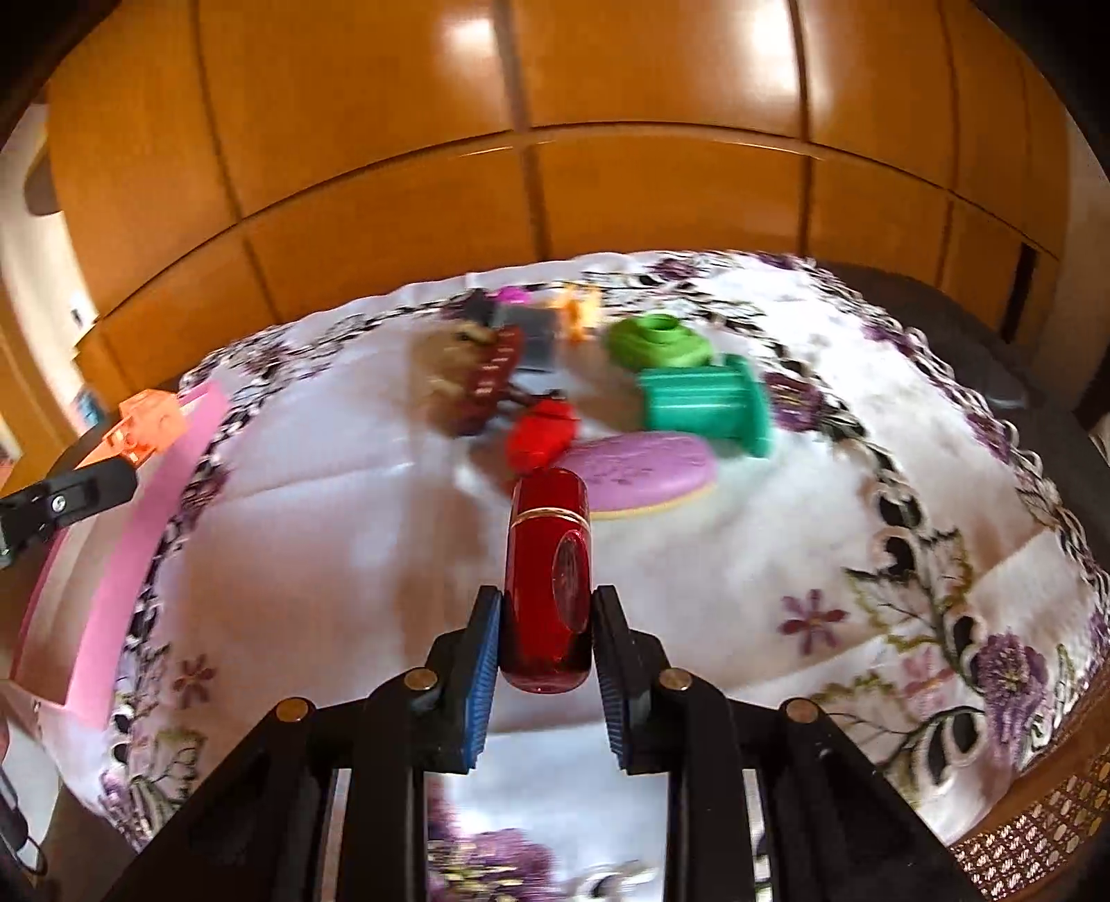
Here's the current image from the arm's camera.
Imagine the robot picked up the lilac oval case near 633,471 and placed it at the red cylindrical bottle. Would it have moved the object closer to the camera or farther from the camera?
closer

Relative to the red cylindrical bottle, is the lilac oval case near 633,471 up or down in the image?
up

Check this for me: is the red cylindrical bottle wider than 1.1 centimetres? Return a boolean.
True

